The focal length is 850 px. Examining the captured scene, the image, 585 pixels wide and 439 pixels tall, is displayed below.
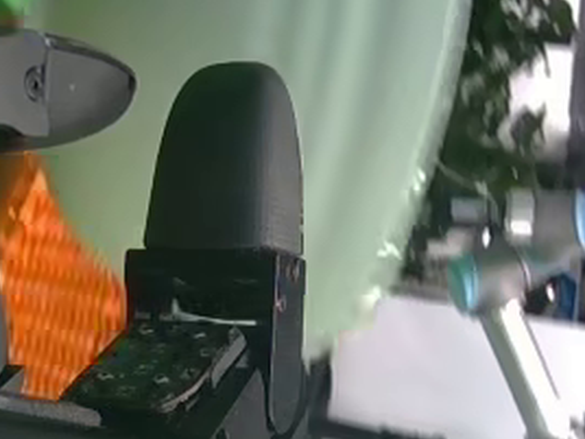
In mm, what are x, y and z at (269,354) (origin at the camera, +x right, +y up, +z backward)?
(-4, -22, -140)

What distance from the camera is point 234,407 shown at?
127 millimetres

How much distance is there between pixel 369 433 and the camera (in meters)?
0.816

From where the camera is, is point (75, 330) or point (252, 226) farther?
point (75, 330)

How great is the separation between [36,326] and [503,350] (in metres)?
1.129

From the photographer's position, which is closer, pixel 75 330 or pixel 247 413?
pixel 247 413

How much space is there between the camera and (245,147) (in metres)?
0.152

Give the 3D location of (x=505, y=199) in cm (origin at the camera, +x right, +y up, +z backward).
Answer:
(28.2, 2.5, -119.8)

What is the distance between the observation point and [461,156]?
13.721 ft

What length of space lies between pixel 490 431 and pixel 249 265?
1.697m

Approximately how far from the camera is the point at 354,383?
5.864 feet

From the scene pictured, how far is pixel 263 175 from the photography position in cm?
15.0

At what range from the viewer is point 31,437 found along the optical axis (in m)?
0.080

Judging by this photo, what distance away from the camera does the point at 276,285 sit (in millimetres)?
144

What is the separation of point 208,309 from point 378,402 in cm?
167.1
